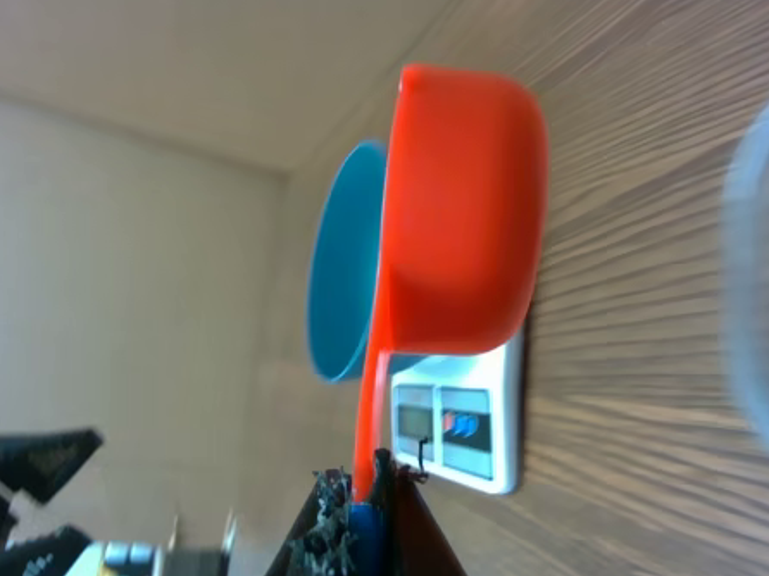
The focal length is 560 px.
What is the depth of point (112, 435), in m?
1.054
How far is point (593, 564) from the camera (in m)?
0.275
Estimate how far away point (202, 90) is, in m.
0.838
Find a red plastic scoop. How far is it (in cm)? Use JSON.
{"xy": [464, 204], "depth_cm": 10.0}
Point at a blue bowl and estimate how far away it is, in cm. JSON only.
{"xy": [345, 249], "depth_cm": 46.5}
